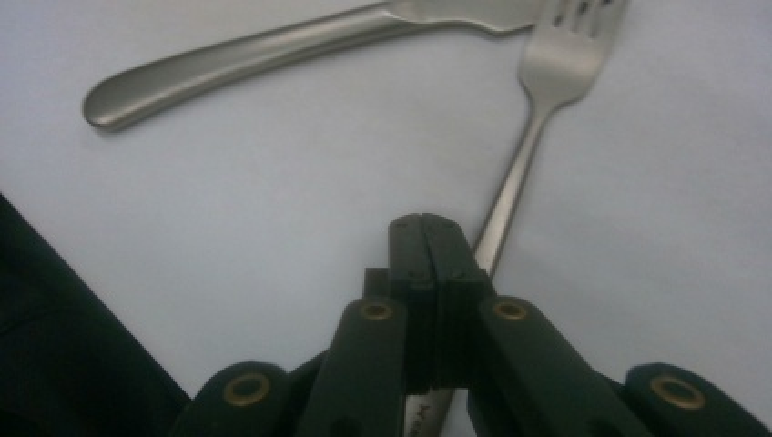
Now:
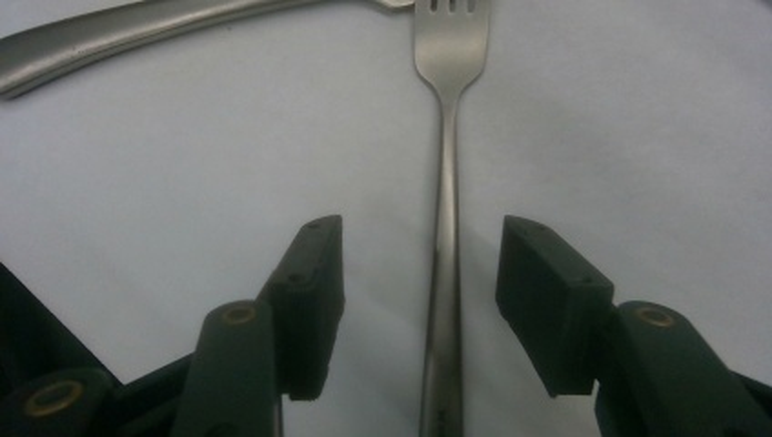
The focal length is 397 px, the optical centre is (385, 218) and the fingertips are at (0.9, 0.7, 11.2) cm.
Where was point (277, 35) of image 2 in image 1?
[380, 62]
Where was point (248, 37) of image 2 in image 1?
[351, 65]
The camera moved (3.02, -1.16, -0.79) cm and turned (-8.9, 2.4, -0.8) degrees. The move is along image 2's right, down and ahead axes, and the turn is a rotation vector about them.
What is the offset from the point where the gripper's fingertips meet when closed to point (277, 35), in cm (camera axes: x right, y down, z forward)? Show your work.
In image 1: (380, 62)
Lens distortion: small
Corrected for the turn = (380, 62) rotated by (8.9, -2.4, 0.8) degrees = (365, -15)
Disparity in x = 365 - 277 = 88 px
Pixels from centre = 365 - 385 = -20 px
Depth = (focal length × move right - pixels from centre × move ahead) / disparity = (397 × 3.02 - (-20) × (-0.79)) / 88 = (1198.94 - 15.8) / 88 = 1183.14 / 88 = 13.4 cm
Right of the camera = (x - centre x) × depth / focal length = (277 - 385) × 13.4 / 397 = -3.6 cm
Down from the camera = (y - centre y) × depth / focal length = (35 - 218) × 13.4 / 397 = -6.2 cm
Offset = (right, down, depth) - fingertips = (-3.6, -6.2, 13.4) - (0.9, 0.7, 11.2) = (-4.5, -6.9, 2.2) cm
Between the fingers? no
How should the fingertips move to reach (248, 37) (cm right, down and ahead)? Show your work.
In image 1: (351, 65)
Lens distortion: small
Corrected for the turn = (351, 65) rotated by (8.9, -2.4, 0.8) degrees = (334, -13)
Disparity in x = 334 - 248 = 86 px
Pixels from centre = 334 - 385 = -51 px
Depth = (focal length × move right - pixels from centre × move ahead) / disparity = (397 × 3.02 - (-51) × (-0.79)) / 86 = (1198.94 - 40.29) / 86 = 1158.65 / 86 = 13.5 cm
Right of the camera = (x - centre x) × depth / focal length = (248 - 385) × 13.5 / 397 = -4.7 cm
Down from the camera = (y - centre y) × depth / focal length = (37 - 218) × 13.5 / 397 = -6.2 cm
Offset = (right, down, depth) - fingertips = (-4.7, -6.2, 13.5) - (0.9, 0.7, 11.2) = (-5.6, -6.9, 2.3) cm
Between the fingers? no
